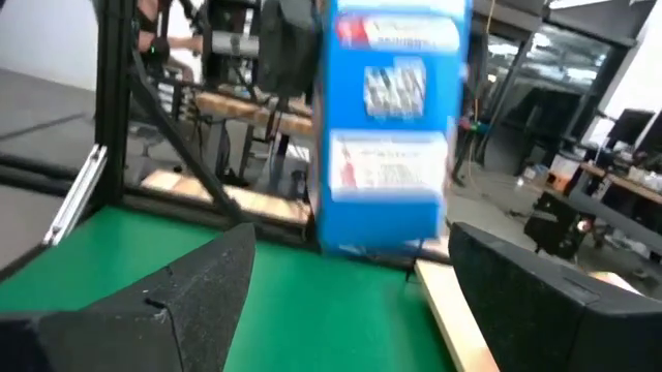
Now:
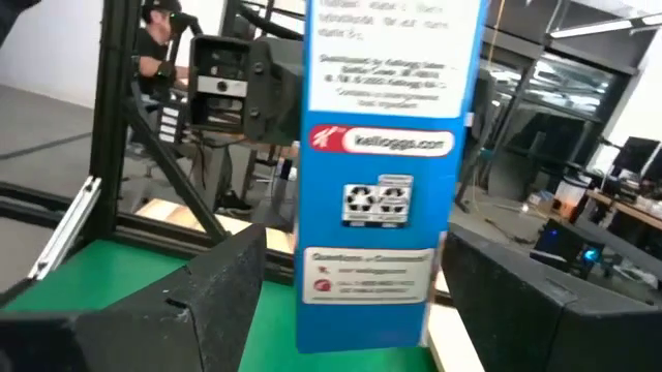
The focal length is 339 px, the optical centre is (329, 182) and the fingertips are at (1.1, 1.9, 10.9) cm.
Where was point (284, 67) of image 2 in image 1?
[294, 23]
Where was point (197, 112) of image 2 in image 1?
[211, 71]
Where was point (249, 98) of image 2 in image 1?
[262, 56]
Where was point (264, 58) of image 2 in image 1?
[275, 14]
